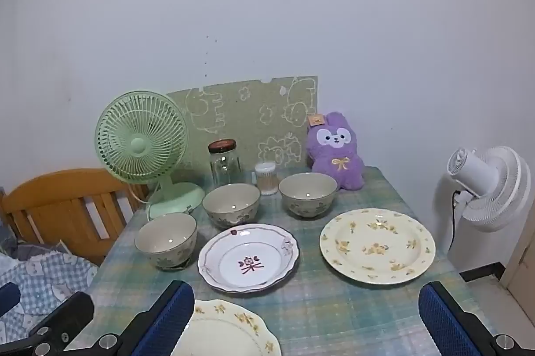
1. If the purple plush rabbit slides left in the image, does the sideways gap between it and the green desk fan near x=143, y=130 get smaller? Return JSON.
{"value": "yes"}
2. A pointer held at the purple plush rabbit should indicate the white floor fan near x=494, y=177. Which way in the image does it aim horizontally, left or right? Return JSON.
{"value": "right"}
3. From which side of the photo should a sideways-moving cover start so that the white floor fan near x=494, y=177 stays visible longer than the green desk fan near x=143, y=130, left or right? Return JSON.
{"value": "left"}
